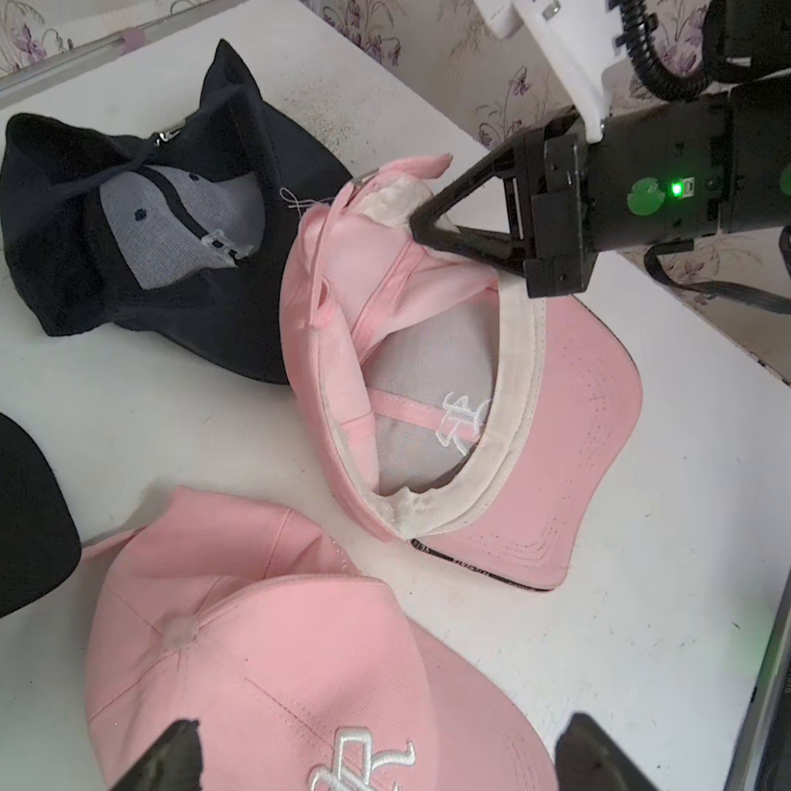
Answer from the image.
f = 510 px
Question: If the end effector should aim straight at the black cap at column 61, row 201, what in-plane move is needed?
Answer: Left 0.187m, up 0.075m

Question: Would the black cap at column 61, row 201 remain out ahead of the end effector after it moves 0.66m forward? Reply YES or NO.
Answer: NO

